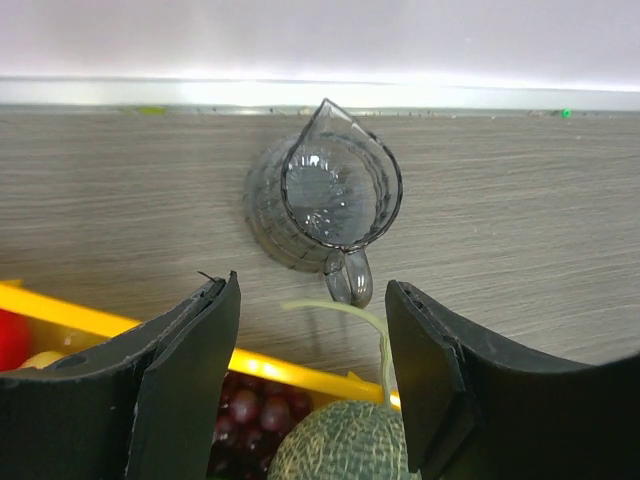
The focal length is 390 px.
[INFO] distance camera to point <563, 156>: 16 in
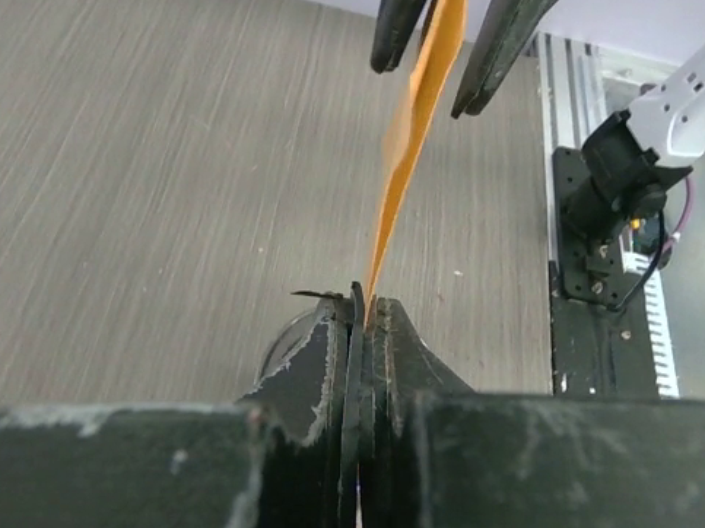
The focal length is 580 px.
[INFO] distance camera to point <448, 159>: 25 in
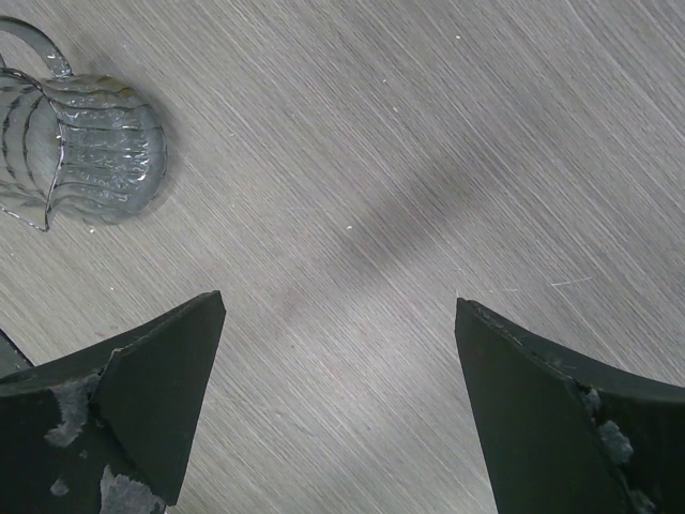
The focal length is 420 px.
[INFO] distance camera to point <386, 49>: 12 in
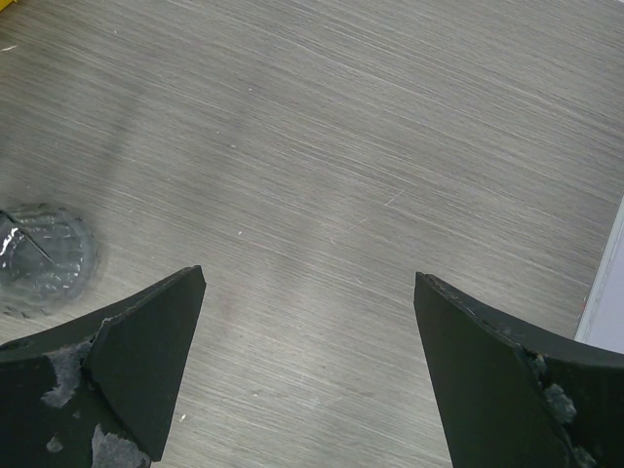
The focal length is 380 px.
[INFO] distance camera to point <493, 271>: 16 in
